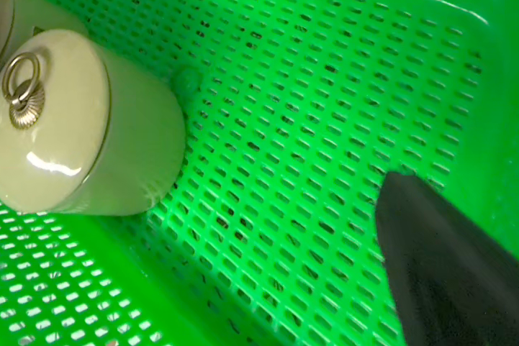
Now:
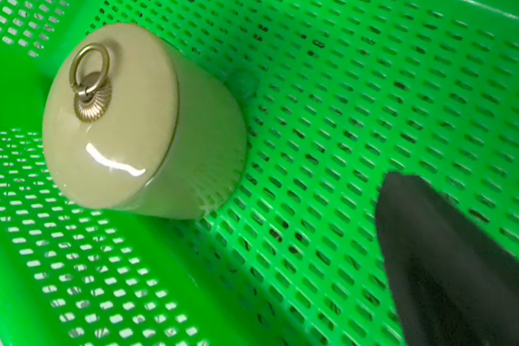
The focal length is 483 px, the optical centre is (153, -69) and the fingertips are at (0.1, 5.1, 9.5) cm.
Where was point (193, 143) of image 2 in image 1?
[135, 141]
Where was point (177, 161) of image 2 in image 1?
[120, 159]
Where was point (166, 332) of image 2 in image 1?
[119, 329]
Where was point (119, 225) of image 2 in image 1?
[72, 229]
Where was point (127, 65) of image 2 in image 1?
[58, 70]
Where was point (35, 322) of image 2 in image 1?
out of view
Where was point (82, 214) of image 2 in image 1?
[34, 223]
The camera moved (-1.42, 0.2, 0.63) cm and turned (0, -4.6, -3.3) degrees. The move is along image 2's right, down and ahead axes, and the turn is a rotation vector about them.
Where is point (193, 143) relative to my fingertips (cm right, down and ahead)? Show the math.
Match in image 1: (135, 141)
Lens distortion: small
Without the rotation = (135, 141) rotated by (0, 4.6, 3.3) degrees = (162, 141)
Disparity in x = 162 − 193 = -31 px
Pixels from centre = 162 − 153 = 9 px
Depth = (focal length × move right − pixels from centre × move ahead) ÷ disparity = (483 × (-1.42) − 9 × 0.63) ÷ (-31) = (-685.86 − 5.67) ÷ (-31) = -691.53 ÷ (-31) = 22.3 cm
Right of the camera ≈ 1.9 cm
Down from the camera ≈ 9.1 cm
From the fingertips = (right, down, depth) − fingertips = (1.9, 9.1, 22.3) − (0.1, 5.1, 9.5) = (1.8, 4.0, 12.8) cm
Between the fingers? no
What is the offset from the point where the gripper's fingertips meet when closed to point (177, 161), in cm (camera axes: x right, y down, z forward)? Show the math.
Match in image 1: (120, 159)
Lens distortion: small
Without the rotation = (120, 159) rotated by (0, 4.6, 3.3) degrees = (146, 157)
Disparity in x = 146 − 177 = -31 px
Pixels from centre = 146 − 153 = -7 px
Depth = (focal length × move right − pixels from centre × move ahead) ÷ disparity = (483 × (-1.42) − (-7) × 0.63) ÷ (-31) = (-685.86 − (-4.41)) ÷ (-31) = -681.45 ÷ (-31) = 22.0 cm
Right of the camera ≈ 1.1 cm
Down from the camera ≈ 9.8 cm
From the fingertips = (right, down, depth) − fingertips = (1.1, 9.8, 22.0) − (0.1, 5.1, 9.5) = (1.0, 4.7, 12.5) cm
Between the fingers? no
